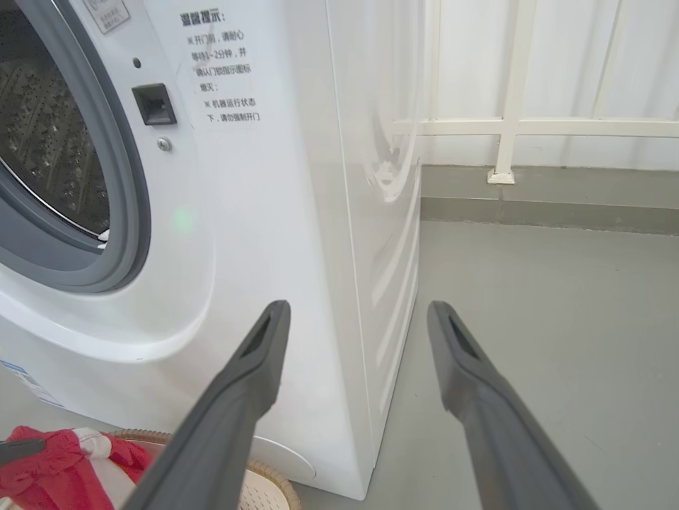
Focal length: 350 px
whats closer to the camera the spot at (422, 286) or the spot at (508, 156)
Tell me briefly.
Going with the spot at (422, 286).
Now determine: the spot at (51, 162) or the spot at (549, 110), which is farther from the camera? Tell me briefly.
The farther one is the spot at (549, 110).
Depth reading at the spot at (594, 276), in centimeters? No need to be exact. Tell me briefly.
That's 77 cm.
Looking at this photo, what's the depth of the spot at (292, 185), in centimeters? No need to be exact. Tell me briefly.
Around 19 cm.
